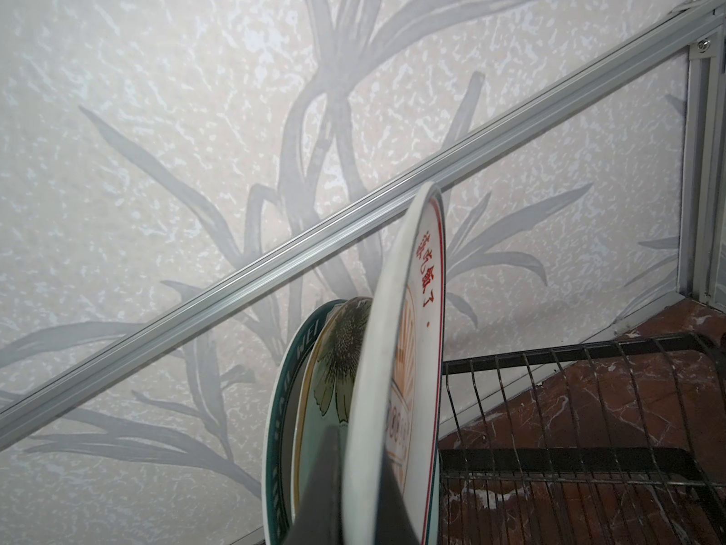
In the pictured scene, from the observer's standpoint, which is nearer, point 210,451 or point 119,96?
point 119,96

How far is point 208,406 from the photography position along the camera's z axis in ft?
1.433

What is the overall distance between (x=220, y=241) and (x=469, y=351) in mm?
404

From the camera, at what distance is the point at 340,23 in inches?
11.75

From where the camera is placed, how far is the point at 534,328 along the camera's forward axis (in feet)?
1.700

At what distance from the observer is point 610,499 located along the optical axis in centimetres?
36.8

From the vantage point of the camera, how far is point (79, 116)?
0.281 meters

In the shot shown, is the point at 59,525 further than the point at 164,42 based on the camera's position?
Yes

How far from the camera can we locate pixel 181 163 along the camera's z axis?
0.315 m

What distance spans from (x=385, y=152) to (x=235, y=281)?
0.219 m

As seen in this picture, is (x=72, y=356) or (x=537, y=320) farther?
(x=537, y=320)

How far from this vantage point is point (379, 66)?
321 mm

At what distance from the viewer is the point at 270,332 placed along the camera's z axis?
1.358 ft

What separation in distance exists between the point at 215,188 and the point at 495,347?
0.469 m

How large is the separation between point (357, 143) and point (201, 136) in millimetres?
164

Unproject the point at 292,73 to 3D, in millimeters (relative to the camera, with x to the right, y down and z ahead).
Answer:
(-71, -187, 306)

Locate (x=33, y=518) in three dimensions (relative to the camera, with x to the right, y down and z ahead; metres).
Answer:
(-0.482, 0.336, 0.438)
